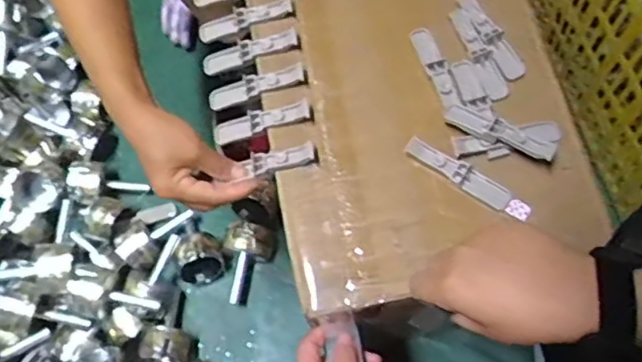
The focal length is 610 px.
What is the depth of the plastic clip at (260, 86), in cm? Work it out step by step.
Opposite edges: (208, 102), (303, 68)
Actual size ≈ 9.7 cm
Size in pixels = √((303 - 208)² + (102 - 68)²) = 101 px
Distance from the camera = focal length · actual size / size in pixels = 610 · 9.7 / 101 = 58.6 cm
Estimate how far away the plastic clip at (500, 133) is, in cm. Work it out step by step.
Opposite edges: (444, 112), (556, 152)
Actual size ≈ 10.4 cm
Size in pixels = √((556 - 444)² + (152 - 112)²) = 119 px
Distance from the camera = focal length · actual size / size in pixels = 610 · 10.4 / 119 = 53.3 cm
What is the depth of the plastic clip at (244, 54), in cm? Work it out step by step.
Opposite edges: (202, 69), (297, 33)
Actual size ≈ 10.0 cm
Size in pixels = √((297 - 202)² + (69 - 33)²) = 102 px
Distance from the camera = focal length · actual size / size in pixels = 610 · 10.0 / 102 = 59.8 cm
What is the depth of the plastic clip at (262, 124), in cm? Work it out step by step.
Opposite edges: (213, 136), (310, 106)
Actual size ≈ 9.6 cm
Size in pixels = √((310 - 213)² + (136 - 106)²) = 102 px
Distance from the camera = focal length · actual size / size in pixels = 610 · 9.6 / 102 = 57.4 cm
